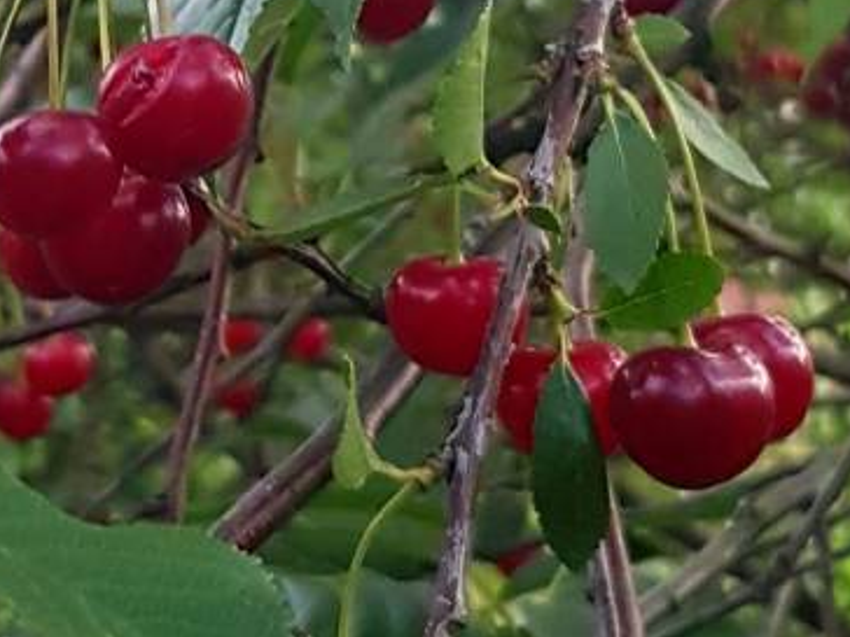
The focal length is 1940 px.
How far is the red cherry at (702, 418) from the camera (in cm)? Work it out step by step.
Opposite edges: (608, 416), (776, 416)
True size ~ 2.0 cm
Size in pixels = 776 - 608 = 168 px
Distance = focal length * true size / size in pixels = 1940 * 2.0 / 168 = 23.1 cm
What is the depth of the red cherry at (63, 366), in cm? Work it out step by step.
Opposite edges: (21, 364), (95, 364)
True size ~ 2.0 cm
Size in pixels = 95 - 21 = 74 px
Distance = focal length * true size / size in pixels = 1940 * 2.0 / 74 = 52.4 cm
